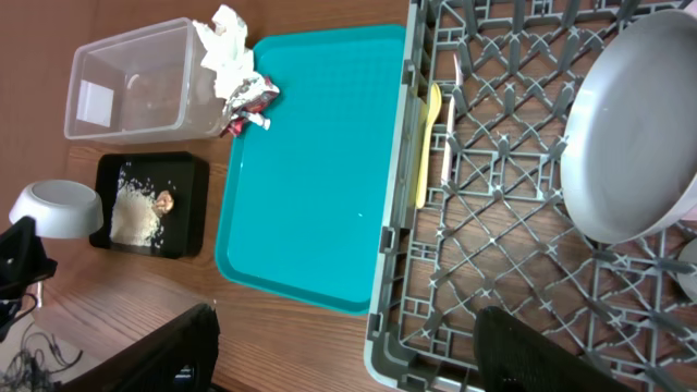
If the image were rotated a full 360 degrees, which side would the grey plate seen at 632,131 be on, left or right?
right
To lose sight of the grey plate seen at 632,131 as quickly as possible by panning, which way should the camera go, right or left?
left
